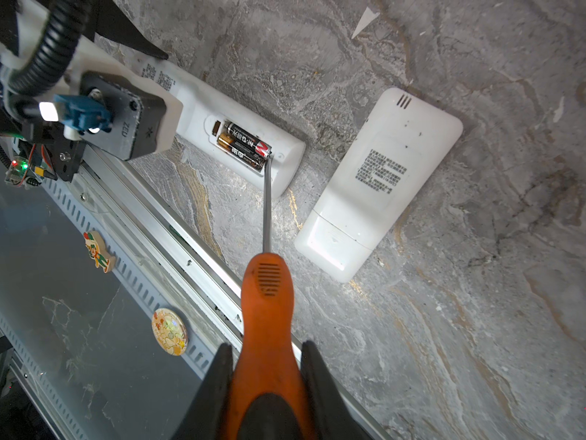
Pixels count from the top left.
(1) How far does the surface at (277, 310) lie from the point of view of this shot? Answer in centimetres.
Solution: 9.2 cm
(2) Range to the batteries @ (244, 147)? Answer in centimetres.
Solution: 19.6 cm
(3) So how far is the screwdriver @ (266, 289) from the batteries @ (244, 147)? Answer in centimetres.
Solution: 13.1 cm
(4) Of the two, the screwdriver @ (266, 289) and the surface at (287, 160), which one is farther back?
Solution: the surface at (287, 160)
(5) From the surface at (167, 173), how far is the surface at (277, 310)? Answer in centimetres.
Solution: 21.6 cm
(6) how far away is the surface at (129, 339) from the camera in this shot
Answer in centimetres.
Solution: 31.4 cm
(7) Guess how far the surface at (104, 127) is from the lens. Answer in centimetres.
Solution: 11.3 cm
